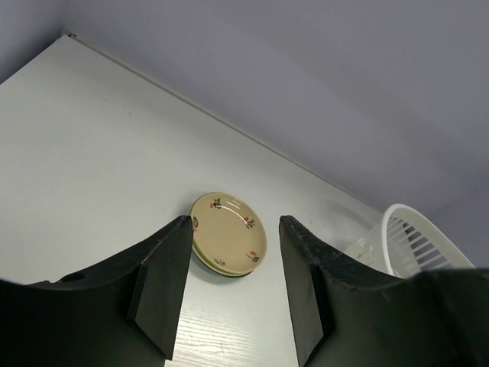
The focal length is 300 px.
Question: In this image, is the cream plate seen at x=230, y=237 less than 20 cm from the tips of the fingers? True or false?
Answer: false

